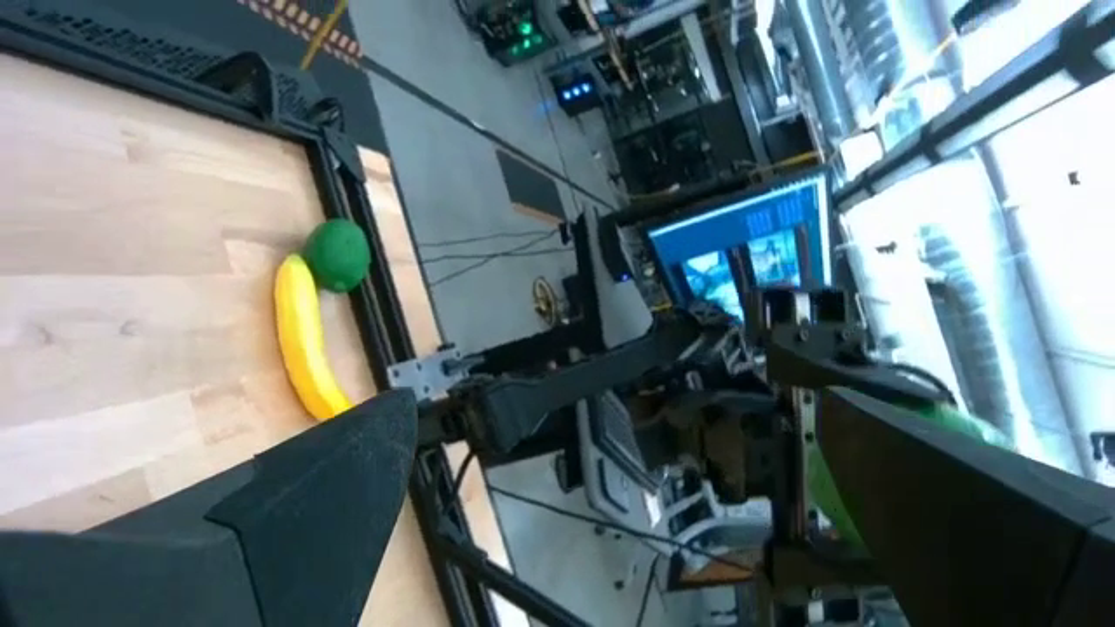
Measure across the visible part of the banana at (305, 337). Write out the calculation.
Physical size ≈ 3.8 cm
Opposite edges: (282, 345), (323, 332)
Apparent size = √((323 − 282)² + (345 − 332)²) = 43 px
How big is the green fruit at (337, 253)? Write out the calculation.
Physical size ≈ 7.2 cm
Opposite edges: (323, 223), (354, 286)
Apparent size = √((354 − 323)² + (286 − 223)²) = 70 px
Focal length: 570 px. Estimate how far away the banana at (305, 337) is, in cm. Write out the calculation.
Depth = focal length × physical size / apparent size = 570 × 3.8 / 43 = 50.4 cm
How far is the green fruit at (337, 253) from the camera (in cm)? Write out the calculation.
Depth = focal length × physical size / apparent size = 570 × 7.2 / 70 = 58.6 cm
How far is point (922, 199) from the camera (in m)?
3.834
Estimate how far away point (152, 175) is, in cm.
45.9
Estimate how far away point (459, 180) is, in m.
3.127
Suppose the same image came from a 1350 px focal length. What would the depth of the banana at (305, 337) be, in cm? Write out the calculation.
Depth = focal length × physical size / apparent size = 1350 × 3.8 / 43 = 119.3 cm
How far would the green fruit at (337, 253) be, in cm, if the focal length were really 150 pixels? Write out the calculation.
Depth = focal length × physical size / apparent size = 150 × 7.2 / 70 = 15.4 cm
